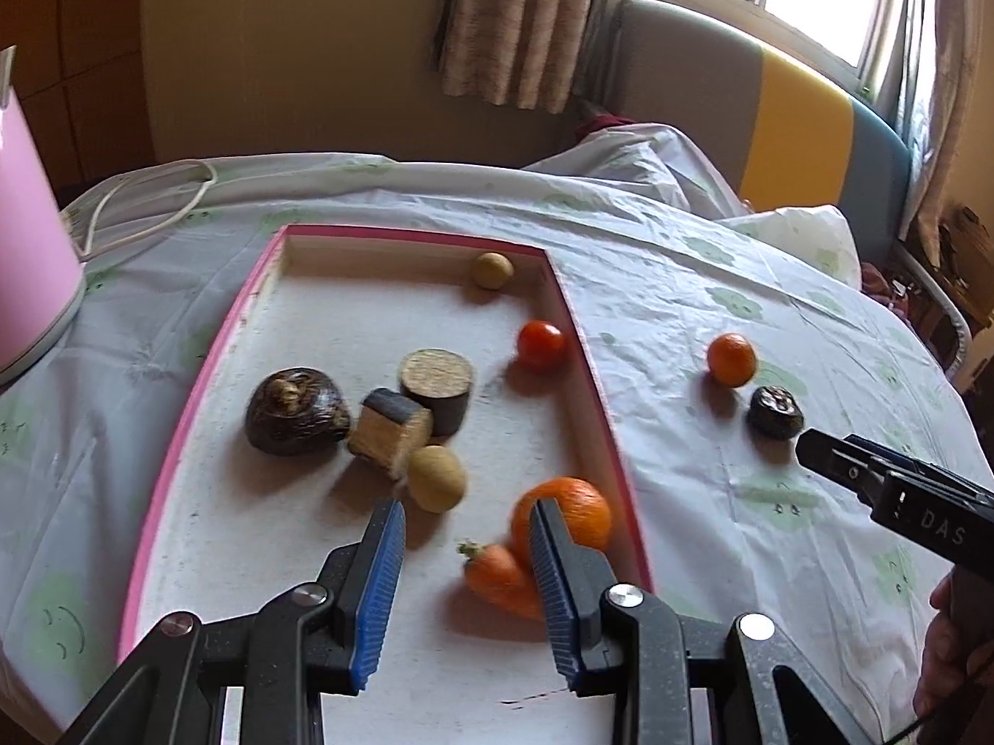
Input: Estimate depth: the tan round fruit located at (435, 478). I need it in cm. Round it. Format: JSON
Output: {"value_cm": 17}
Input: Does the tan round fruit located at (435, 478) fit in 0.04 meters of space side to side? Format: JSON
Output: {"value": true}
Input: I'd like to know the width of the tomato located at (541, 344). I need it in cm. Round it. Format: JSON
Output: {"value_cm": 3}
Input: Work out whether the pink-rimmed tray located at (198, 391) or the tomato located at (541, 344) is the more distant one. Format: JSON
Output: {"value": "tomato"}
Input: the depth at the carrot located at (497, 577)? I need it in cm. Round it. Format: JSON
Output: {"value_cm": 15}
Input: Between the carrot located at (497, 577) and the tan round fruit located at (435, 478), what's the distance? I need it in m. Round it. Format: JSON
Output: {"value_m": 0.05}
